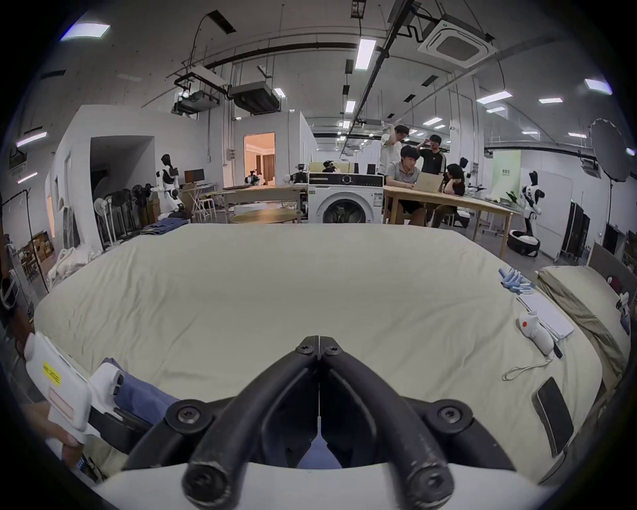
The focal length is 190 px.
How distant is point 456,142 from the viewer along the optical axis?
4442mm

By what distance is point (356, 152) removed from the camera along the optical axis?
7.522m

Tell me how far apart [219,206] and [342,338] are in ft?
18.965

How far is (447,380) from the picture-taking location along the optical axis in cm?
19.3

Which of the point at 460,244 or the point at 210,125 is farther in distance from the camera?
the point at 210,125

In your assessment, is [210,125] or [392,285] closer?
[392,285]

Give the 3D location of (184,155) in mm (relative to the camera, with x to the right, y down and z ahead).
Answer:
(-3899, -2880, 4083)

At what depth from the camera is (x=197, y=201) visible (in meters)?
3.859

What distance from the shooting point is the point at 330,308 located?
0.363 m

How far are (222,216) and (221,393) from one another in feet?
15.076

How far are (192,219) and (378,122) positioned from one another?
8351 mm

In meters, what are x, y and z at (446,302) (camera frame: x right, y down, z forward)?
(0.295, 0.109, 0.362)

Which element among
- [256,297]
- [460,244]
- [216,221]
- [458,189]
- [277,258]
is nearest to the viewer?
[256,297]

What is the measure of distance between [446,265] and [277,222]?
1.387m

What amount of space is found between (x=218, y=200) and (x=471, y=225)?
23.406ft

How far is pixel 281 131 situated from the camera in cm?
530.5

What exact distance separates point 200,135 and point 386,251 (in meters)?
6.801

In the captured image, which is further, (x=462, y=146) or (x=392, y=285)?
(x=462, y=146)

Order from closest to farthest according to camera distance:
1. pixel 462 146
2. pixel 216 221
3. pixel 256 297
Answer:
pixel 256 297, pixel 216 221, pixel 462 146

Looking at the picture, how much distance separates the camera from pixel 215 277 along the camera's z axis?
1.511 ft

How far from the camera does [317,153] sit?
783.5 cm

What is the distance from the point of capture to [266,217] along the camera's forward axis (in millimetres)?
1797

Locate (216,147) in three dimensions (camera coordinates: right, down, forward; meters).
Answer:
(-3.246, -3.442, 4.834)
